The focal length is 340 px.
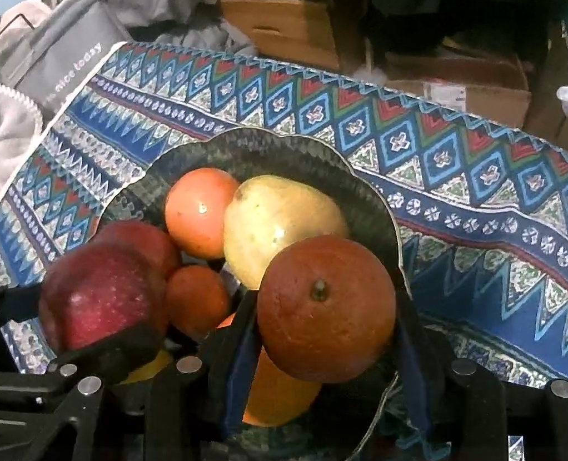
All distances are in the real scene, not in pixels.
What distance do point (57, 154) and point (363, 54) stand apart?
0.69 metres

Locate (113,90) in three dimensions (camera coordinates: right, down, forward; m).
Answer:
(-0.236, -0.183, 0.395)

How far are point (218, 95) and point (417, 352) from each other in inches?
12.02

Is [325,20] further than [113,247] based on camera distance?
Yes

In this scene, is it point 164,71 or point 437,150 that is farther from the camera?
point 164,71

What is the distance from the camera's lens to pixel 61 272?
0.14 metres

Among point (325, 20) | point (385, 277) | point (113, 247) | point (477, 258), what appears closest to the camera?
point (385, 277)

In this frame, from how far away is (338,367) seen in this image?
93 millimetres

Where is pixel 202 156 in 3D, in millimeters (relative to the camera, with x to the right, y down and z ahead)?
(-61, -53, 243)

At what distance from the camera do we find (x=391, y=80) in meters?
0.58

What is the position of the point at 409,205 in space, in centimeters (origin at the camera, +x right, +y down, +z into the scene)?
(8.3, -1.6, 21.7)

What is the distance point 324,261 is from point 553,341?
0.513ft

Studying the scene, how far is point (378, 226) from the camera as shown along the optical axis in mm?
172

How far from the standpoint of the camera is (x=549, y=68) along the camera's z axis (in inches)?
14.22

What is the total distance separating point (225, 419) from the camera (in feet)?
0.21

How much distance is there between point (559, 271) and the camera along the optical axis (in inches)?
5.83

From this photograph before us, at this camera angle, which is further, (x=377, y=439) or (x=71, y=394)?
(x=377, y=439)

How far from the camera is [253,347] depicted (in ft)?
0.32

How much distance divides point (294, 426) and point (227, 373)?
135mm

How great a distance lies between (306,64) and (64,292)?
0.79 metres

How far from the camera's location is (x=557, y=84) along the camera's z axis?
1.054 ft

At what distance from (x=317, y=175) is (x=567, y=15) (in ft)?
1.47

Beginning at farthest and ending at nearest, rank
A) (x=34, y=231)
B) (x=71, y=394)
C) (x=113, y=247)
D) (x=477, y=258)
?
(x=34, y=231) > (x=477, y=258) > (x=113, y=247) > (x=71, y=394)
